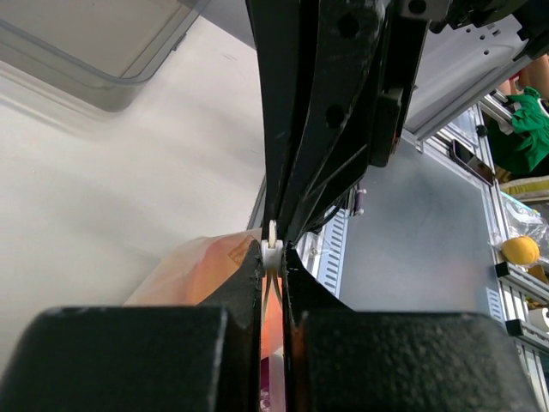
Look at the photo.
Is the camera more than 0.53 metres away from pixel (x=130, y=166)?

Nope

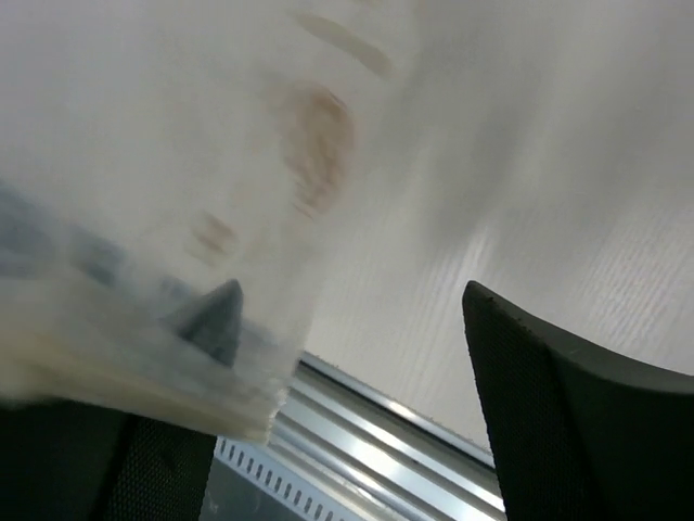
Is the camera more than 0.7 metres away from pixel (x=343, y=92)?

Nope

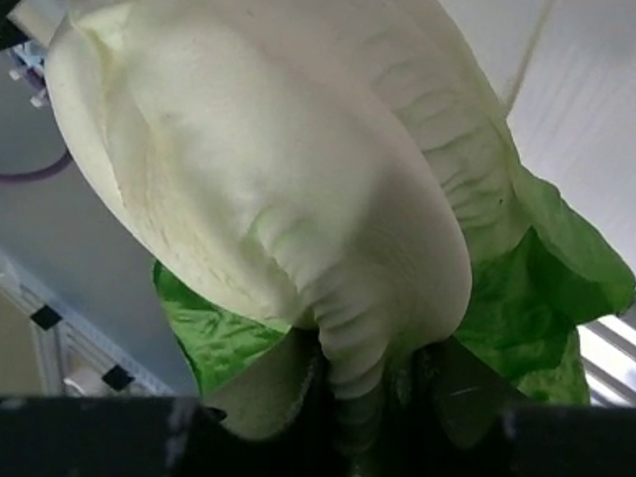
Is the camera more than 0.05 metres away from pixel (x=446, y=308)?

Yep

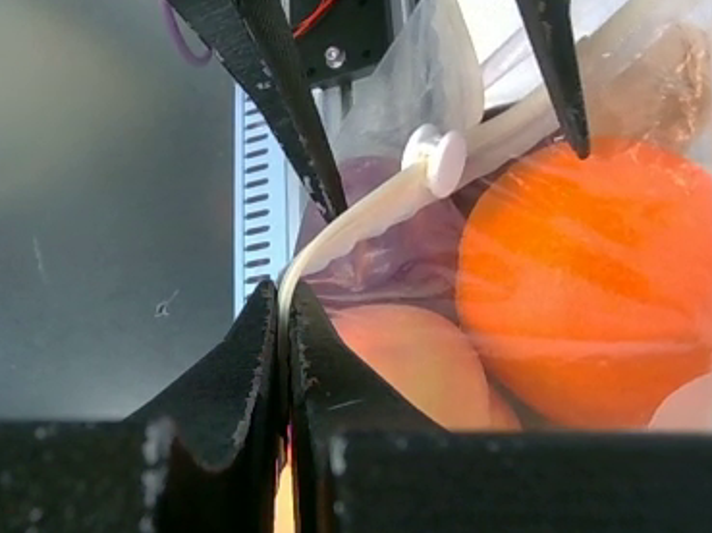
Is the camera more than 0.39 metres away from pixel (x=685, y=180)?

Nope

